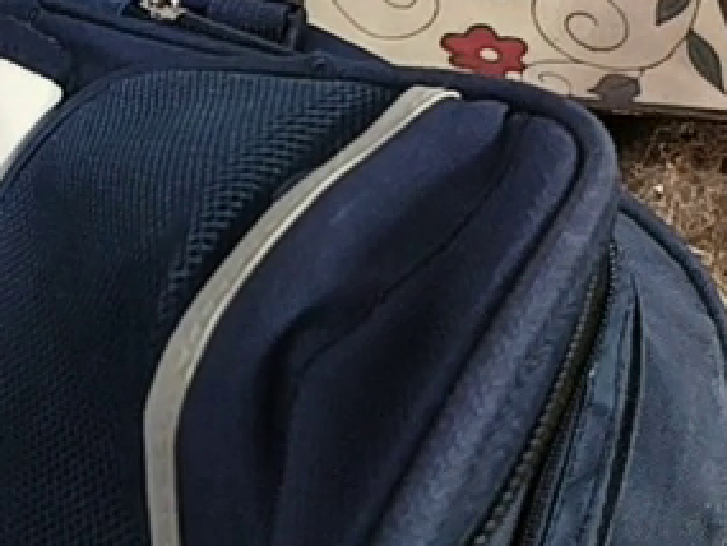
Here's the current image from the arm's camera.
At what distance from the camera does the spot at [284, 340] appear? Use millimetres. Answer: The depth is 126 mm.
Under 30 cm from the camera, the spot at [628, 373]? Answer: Yes
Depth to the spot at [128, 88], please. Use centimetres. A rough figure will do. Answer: I'd say 21 cm.
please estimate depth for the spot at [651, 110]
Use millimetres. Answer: Its depth is about 355 mm.
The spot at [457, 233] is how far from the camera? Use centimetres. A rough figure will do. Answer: The spot at [457, 233] sits about 12 cm away.
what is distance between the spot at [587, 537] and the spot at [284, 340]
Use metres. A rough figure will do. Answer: Best guess: 0.09 m.
